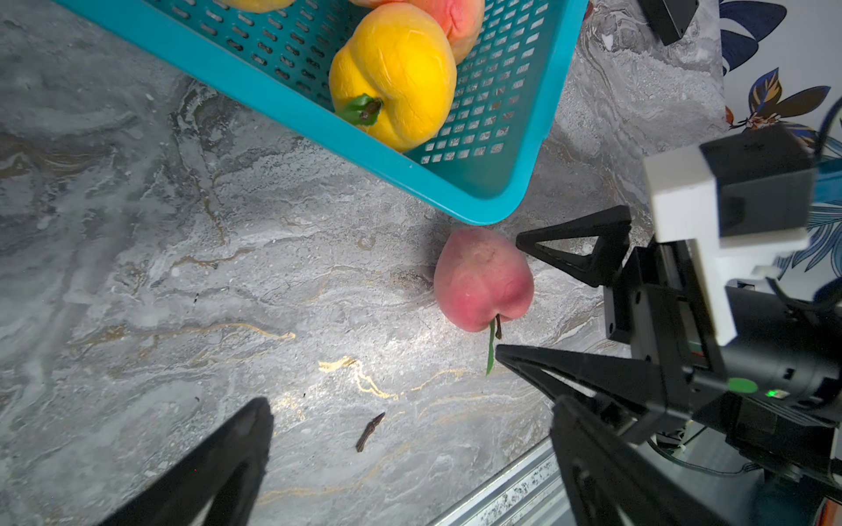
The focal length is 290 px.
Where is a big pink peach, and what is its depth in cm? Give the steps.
Position in the image: (483, 286)
Opposite edges: (434, 293), (525, 260)
Span in the image = sqrt((525 - 434)^2 + (293 - 260)^2) = 97 px
Physical span: about 7.3 cm
Depth = focal length * physical span / span in the image = 290 * 7.3 / 97 = 21.8 cm
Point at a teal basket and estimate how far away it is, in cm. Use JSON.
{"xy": [261, 57], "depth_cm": 19.8}
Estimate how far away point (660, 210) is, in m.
0.128
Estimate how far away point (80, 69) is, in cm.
16.4
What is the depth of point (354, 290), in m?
0.233
